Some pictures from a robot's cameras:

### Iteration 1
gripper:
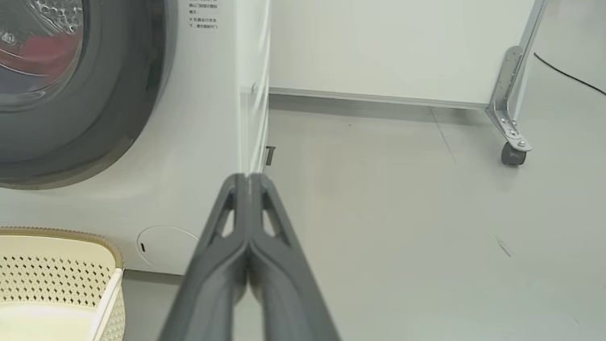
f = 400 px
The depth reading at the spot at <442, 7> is 36.8 inches.
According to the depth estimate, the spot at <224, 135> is 17.5 inches from the camera.
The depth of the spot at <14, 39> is 17.3 inches.
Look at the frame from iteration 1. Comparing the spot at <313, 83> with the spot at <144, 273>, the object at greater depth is the spot at <313, 83>.

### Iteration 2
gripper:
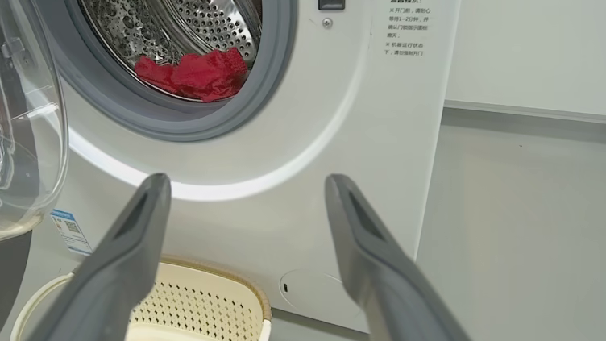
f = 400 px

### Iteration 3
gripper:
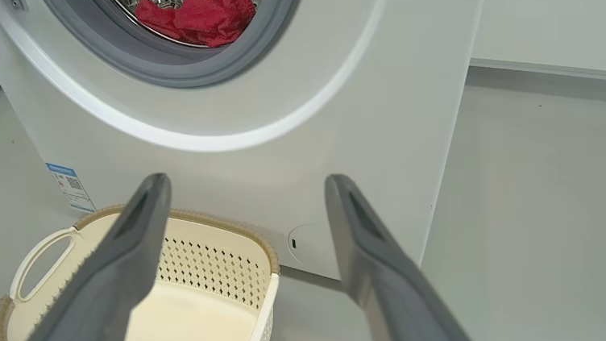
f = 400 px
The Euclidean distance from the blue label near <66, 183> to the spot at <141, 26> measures 11.8 inches.
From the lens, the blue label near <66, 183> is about 23.4 inches away.
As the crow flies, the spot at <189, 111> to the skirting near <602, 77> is 33.1 inches.

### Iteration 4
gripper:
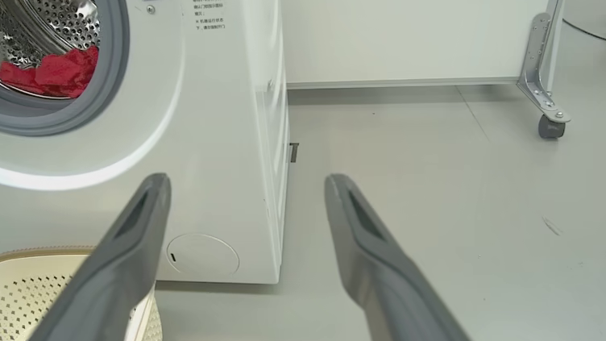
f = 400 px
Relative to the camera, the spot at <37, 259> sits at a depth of 19.5 inches.
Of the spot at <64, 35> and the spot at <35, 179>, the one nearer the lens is the spot at <35, 179>.
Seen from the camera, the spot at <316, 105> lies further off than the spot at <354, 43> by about 6.2 inches.
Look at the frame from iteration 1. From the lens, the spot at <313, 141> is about 40.2 inches away.

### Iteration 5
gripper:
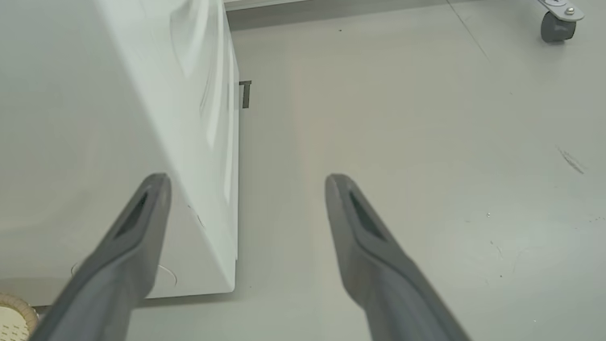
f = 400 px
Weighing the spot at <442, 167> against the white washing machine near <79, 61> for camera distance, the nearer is the white washing machine near <79, 61>.
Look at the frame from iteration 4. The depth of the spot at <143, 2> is 14.4 inches.
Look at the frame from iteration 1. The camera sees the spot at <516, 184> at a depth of 35.9 inches.
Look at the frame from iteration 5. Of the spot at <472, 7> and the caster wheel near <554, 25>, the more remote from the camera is the spot at <472, 7>.
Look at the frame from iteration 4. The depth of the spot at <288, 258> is 26.2 inches.
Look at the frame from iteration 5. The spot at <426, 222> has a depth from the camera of 20.2 inches.
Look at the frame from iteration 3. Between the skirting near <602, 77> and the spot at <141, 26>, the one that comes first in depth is the spot at <141, 26>.
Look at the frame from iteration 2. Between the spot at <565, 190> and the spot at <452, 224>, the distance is 9.5 inches.
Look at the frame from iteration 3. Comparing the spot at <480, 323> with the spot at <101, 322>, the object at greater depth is the spot at <480, 323>.
